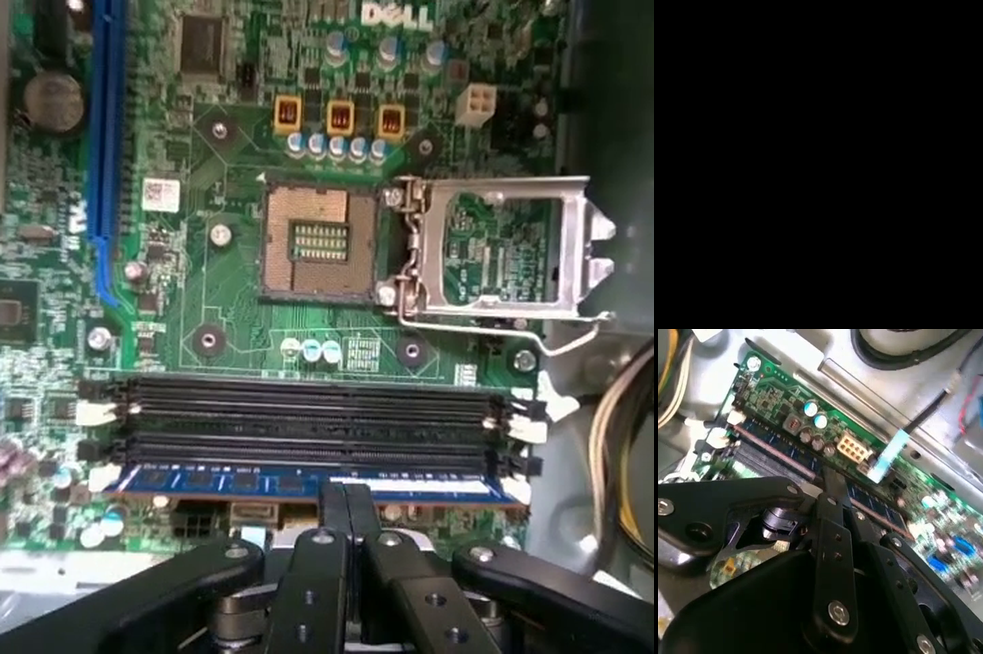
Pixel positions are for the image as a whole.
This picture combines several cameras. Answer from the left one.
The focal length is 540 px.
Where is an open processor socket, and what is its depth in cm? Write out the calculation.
Pixel: (312, 244)
Endpoints: (315, 300), (322, 188)
Apparent size = √((322 - 315)² + (300 - 188)²) = 112 px
True size ≈ 4.0 cm
Depth = focal length · true size / apparent size = 540 · 4.0 / 112 = 19.3 cm
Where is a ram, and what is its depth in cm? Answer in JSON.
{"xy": [279, 480], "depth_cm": 18.6}
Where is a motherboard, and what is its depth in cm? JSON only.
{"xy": [212, 301], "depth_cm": 19.5}
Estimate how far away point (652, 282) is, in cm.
15.7
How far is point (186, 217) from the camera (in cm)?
19.3
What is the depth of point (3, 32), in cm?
17.9
